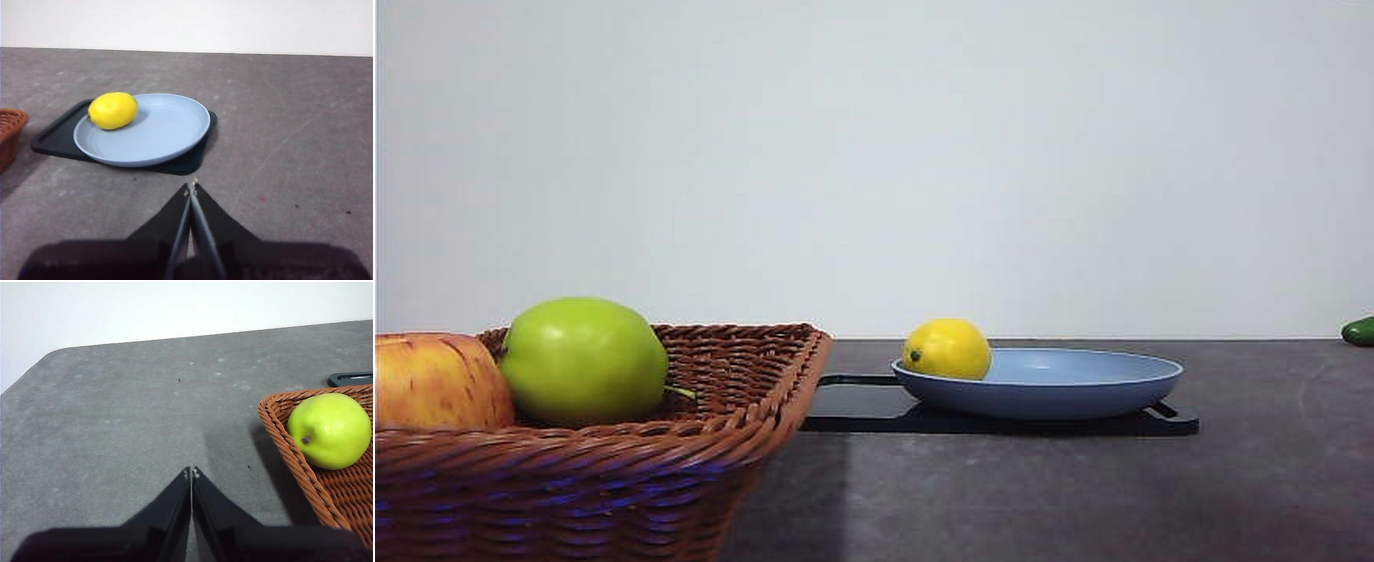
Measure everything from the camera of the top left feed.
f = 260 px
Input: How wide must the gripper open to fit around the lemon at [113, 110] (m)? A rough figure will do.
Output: 0.07
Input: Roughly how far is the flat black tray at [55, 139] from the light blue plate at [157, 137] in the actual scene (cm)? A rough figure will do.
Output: 16
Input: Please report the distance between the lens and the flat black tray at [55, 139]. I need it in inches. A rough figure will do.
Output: 16
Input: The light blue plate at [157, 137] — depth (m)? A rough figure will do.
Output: 0.40
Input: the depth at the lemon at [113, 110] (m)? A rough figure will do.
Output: 0.39
